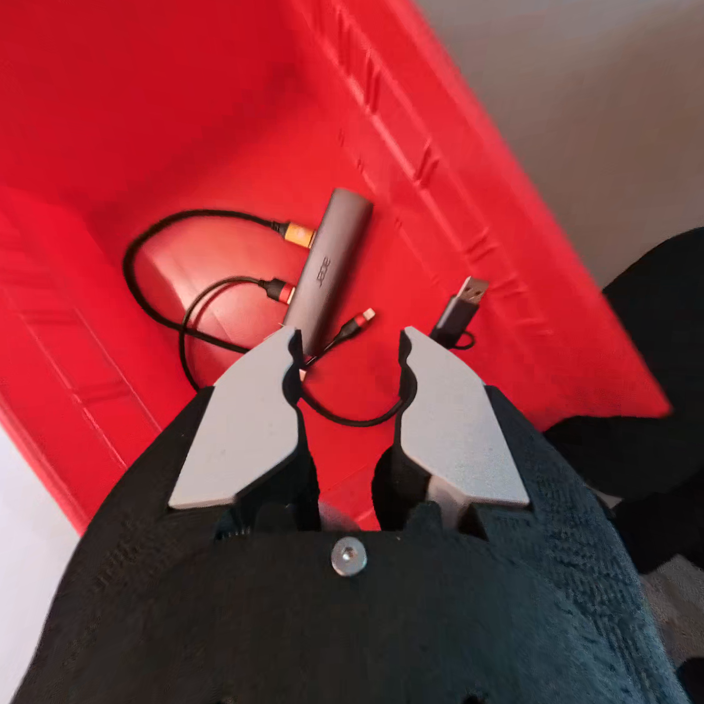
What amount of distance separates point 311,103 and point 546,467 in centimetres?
25.0

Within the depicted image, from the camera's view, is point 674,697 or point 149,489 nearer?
point 674,697

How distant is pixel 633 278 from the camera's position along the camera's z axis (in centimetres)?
19.7

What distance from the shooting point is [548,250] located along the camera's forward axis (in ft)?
0.356

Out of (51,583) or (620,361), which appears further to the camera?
(51,583)

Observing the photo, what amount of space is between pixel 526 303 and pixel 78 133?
0.255 m

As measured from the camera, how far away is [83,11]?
0.130 metres

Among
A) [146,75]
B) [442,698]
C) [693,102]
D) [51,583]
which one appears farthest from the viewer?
[51,583]

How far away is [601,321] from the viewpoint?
0.348 feet

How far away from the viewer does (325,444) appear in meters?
0.216

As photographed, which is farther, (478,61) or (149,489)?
(478,61)

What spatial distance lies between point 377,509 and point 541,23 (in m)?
0.314

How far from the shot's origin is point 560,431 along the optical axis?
0.196 m

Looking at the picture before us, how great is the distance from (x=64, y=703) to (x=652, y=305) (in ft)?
0.941

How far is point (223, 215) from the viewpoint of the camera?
8.15 inches

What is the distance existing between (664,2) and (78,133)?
37.3cm

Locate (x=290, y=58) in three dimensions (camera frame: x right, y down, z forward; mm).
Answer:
(-40, -191, 194)

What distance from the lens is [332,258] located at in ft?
0.631

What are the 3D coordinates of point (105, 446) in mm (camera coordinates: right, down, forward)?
(-116, 45, 139)

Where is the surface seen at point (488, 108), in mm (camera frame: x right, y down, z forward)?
(92, -165, 201)

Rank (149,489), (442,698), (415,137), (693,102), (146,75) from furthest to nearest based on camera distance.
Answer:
1. (693,102)
2. (146,75)
3. (415,137)
4. (149,489)
5. (442,698)

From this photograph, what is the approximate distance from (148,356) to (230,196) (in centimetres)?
12.3

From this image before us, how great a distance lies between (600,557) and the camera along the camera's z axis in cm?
5.2
